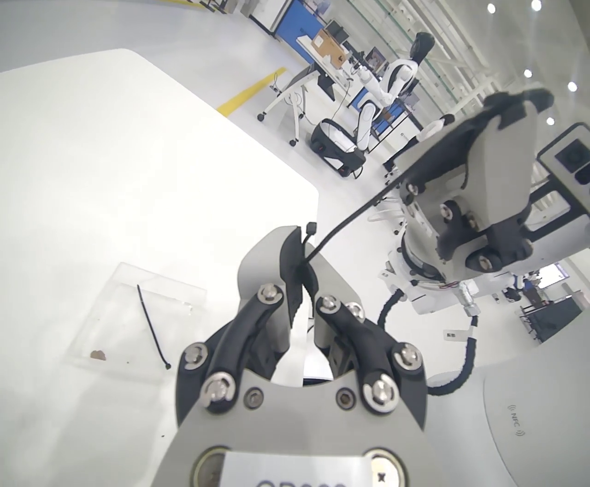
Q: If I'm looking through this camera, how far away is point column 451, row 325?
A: 2.43 metres.
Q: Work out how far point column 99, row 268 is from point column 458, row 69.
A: 6.60 metres.
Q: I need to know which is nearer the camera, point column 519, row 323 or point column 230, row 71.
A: Point column 230, row 71.
